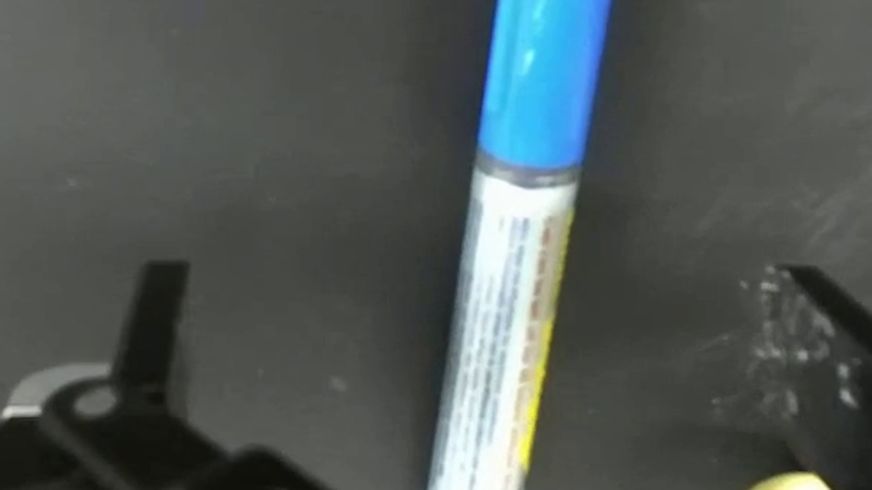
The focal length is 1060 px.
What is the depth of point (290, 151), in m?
0.194
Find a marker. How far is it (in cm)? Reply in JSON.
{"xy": [520, 261], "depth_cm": 18.9}
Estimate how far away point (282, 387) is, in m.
0.217
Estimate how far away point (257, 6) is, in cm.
18.2
